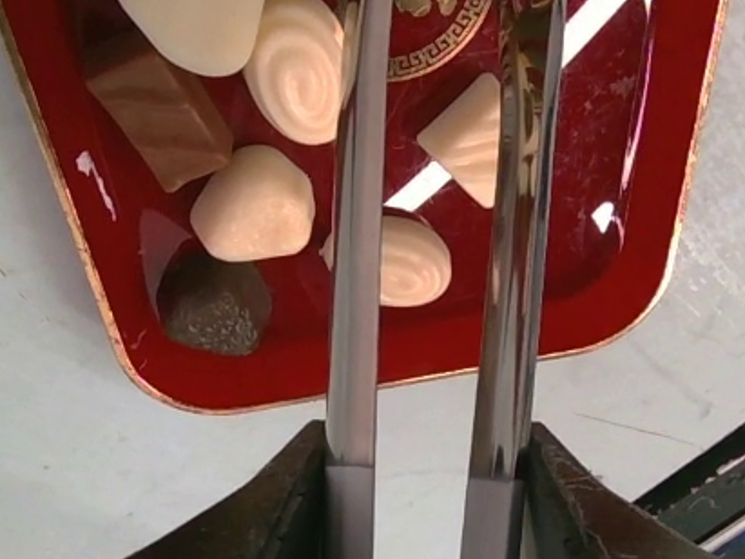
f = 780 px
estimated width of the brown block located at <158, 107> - 22 millimetres
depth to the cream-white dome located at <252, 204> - 203 millimetres
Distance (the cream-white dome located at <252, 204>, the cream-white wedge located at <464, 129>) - 59 millimetres
